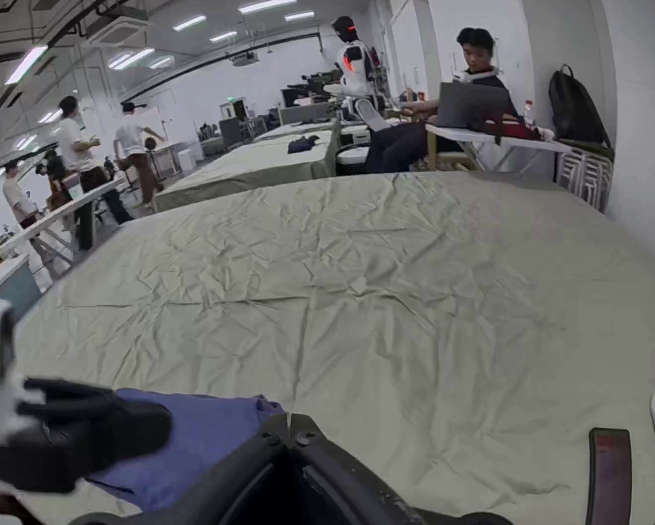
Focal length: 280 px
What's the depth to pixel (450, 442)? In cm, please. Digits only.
23.8

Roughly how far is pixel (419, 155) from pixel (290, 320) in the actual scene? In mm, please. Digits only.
1440

